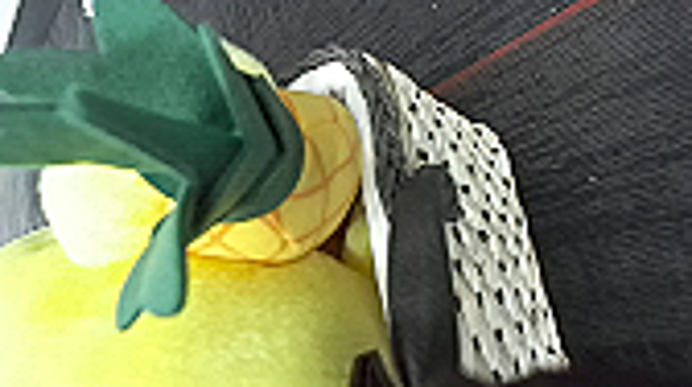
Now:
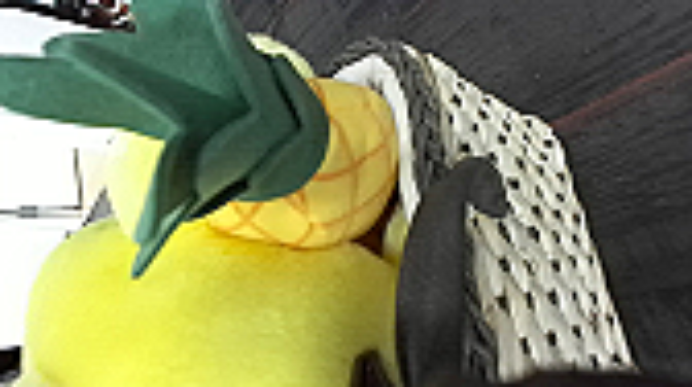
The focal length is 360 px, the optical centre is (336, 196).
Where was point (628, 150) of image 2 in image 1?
[551, 120]
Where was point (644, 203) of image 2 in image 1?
[570, 208]
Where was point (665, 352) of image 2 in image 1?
out of view
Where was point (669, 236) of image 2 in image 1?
[603, 264]
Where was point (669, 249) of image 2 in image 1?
[602, 284]
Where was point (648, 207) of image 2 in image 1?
[576, 215]
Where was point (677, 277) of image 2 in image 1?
[612, 332]
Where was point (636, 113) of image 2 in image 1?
[566, 59]
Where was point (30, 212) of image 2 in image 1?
out of view
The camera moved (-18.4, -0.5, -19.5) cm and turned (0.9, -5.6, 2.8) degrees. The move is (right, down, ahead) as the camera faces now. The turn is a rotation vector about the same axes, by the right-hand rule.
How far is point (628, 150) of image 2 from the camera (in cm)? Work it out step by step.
Same point in image 1: (551, 120)
Lens distortion: small
Corrected for the turn = (551, 120) rotated by (-0.9, 5.6, -2.8) degrees = (597, 109)
Shift in y = 109 - 150 = -41 px
Pixels from centre = 109 - 196 = -87 px
Depth = (focal length · move down - pixels from centre · move ahead) / shift = (360 · (-0.5) - (-87) · (-19.5)) / (-41) = (-180 - 1696.5) / (-41) = -1876.5 / (-41) = 45.8 cm
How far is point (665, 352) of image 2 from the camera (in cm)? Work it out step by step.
Same point in image 1: out of view, so can't triangulate
Depth by eye ≈ 44.3 cm
